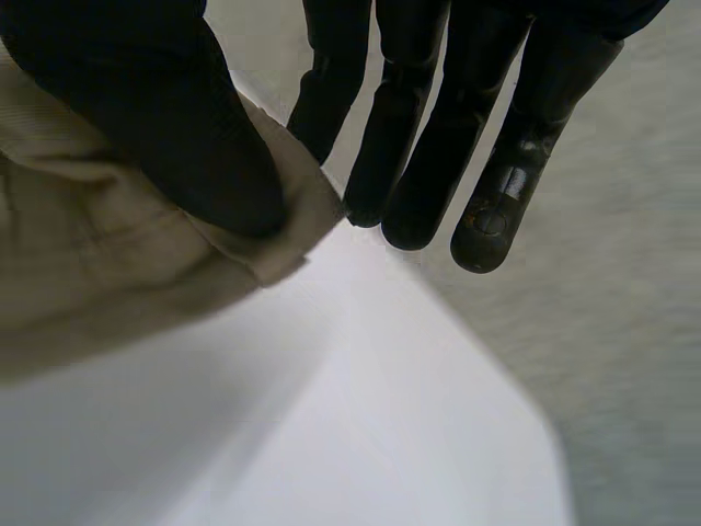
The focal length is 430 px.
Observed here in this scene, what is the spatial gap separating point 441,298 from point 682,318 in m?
0.290

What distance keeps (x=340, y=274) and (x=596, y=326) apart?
0.349 m

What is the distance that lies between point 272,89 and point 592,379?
593mm

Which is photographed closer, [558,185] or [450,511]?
[450,511]

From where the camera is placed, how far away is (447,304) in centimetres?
61.2

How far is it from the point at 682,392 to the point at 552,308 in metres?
0.189

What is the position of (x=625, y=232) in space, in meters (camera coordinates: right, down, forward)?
(0.336, -0.032, 0.514)

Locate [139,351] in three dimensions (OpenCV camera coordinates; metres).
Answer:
(-0.113, 0.050, 0.235)

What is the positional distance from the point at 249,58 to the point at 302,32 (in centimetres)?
8.8

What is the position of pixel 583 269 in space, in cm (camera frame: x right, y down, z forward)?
(29.9, 1.2, 54.2)

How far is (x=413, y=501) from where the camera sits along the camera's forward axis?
11.96 inches

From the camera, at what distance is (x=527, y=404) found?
0.589 meters

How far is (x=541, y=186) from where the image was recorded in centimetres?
53.1

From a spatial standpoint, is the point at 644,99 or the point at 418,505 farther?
the point at 644,99

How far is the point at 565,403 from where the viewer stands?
23.50 inches

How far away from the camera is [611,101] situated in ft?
1.582

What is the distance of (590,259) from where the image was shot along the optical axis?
0.536m

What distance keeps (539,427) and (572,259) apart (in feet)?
0.744

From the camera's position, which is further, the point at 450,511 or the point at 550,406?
the point at 550,406

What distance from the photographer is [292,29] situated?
57.5 centimetres

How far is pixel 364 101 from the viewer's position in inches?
22.45
